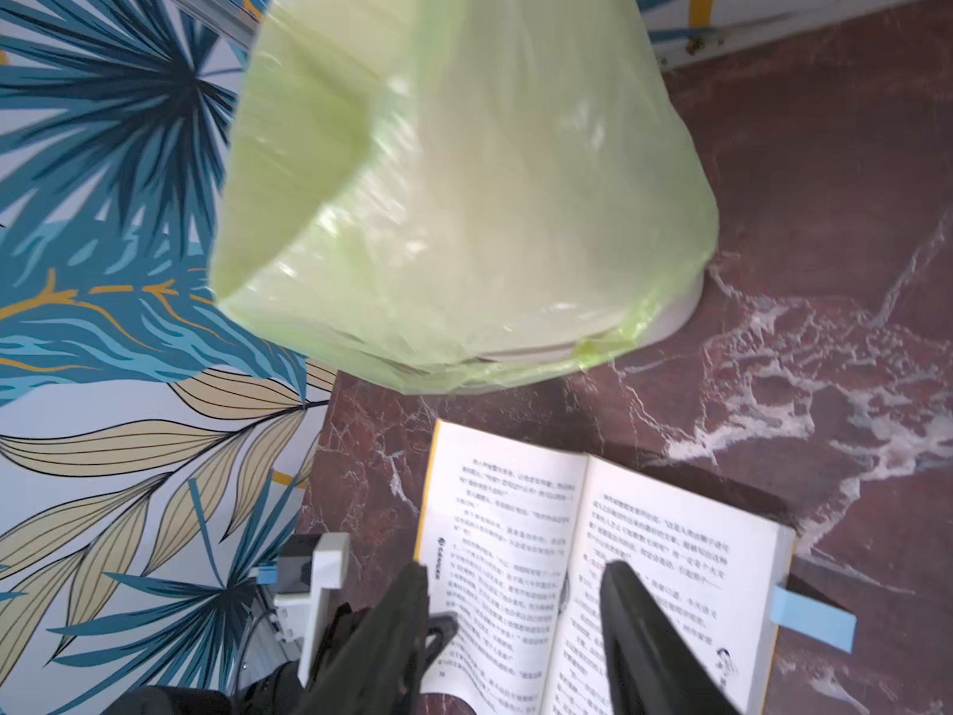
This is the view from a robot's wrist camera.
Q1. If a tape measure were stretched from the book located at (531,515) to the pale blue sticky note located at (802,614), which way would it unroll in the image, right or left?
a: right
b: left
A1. a

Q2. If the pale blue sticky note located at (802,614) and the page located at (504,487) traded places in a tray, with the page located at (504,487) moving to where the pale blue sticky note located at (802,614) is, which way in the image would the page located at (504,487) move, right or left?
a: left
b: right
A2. b

